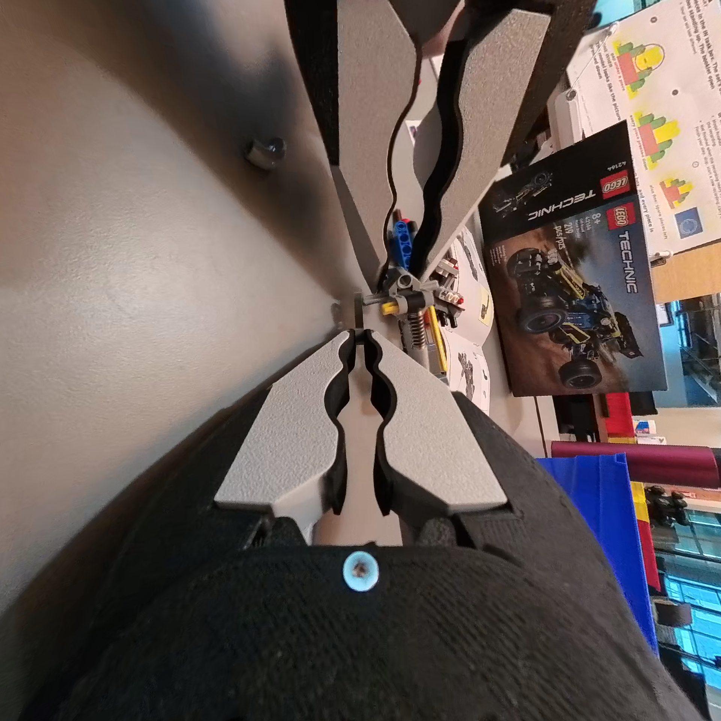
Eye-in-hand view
How far apart are the spot at pixel (30, 17) and the spot at pixel (692, 240) in real space, point to point?
=> 57.3 centimeters
How far apart are the spot at pixel (522, 372) and the spot at pixel (546, 0) in real space, point to point?
=> 33.9 centimeters
How far apart are the spot at pixel (196, 337) and the spot at pixel (646, 369) in real space, point to point?
=> 39.7 centimeters
Which sits further from the lens, the spot at pixel (30, 17) or the spot at pixel (646, 369)?
=> the spot at pixel (646, 369)
